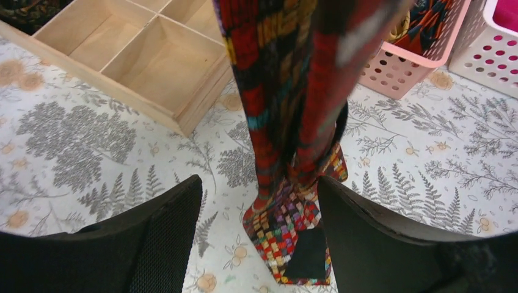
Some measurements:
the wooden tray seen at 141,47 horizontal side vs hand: left
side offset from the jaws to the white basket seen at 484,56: 27 centimetres to the right
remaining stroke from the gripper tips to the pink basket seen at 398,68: 18 centimetres
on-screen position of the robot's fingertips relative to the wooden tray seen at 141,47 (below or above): below
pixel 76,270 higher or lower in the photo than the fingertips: lower
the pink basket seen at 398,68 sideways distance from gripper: 16 centimetres to the right
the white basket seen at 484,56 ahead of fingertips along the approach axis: 21 centimetres
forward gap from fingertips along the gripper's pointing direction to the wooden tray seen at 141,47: 23 centimetres
